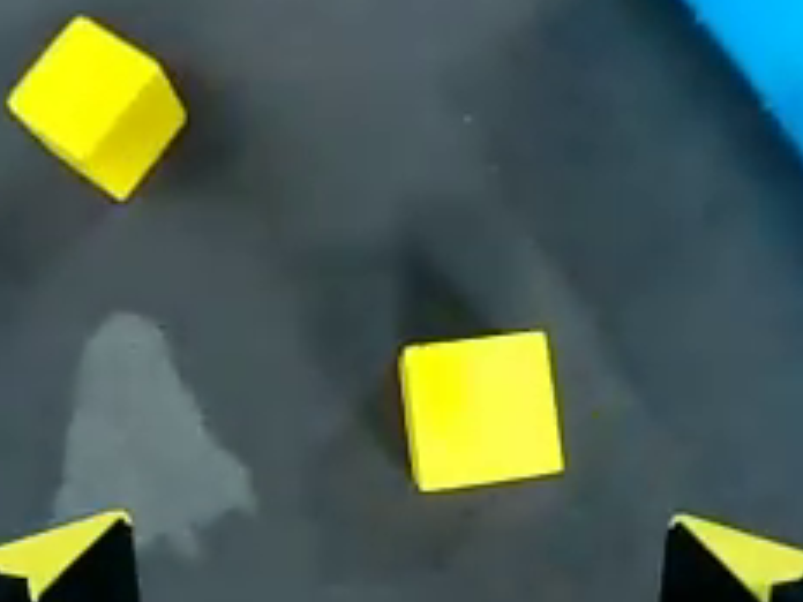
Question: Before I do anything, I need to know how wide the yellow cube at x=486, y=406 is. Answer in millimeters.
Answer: roughly 31 millimeters

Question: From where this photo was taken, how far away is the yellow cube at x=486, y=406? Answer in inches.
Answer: roughly 5.8 inches

